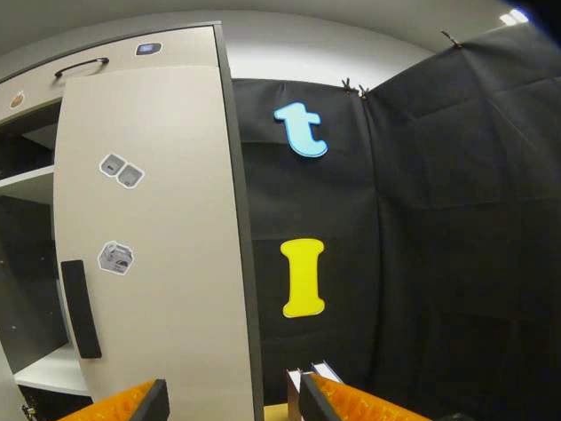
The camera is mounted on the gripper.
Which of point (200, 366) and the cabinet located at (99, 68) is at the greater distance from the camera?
the cabinet located at (99, 68)
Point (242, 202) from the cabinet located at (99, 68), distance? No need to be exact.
~40 centimeters
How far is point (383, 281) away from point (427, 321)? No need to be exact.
~28 centimeters
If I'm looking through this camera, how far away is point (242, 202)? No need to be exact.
~40 centimeters
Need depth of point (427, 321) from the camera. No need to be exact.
~91 centimeters
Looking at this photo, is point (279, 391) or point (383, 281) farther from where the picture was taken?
point (383, 281)
